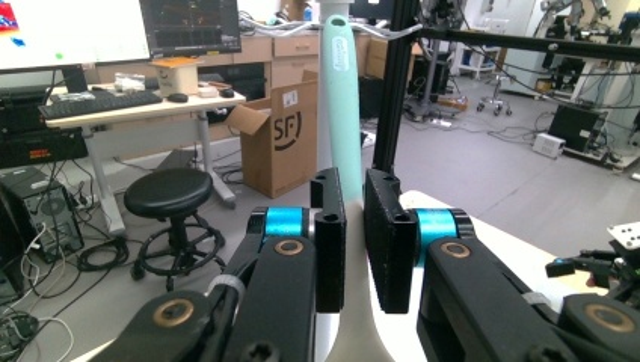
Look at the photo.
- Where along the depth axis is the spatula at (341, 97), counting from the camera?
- approximately 12 cm
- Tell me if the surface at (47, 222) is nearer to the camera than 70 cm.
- nope
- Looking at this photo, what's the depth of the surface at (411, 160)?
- approximately 277 cm
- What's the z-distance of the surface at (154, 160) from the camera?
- approximately 244 cm
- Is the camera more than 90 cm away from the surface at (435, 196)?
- yep
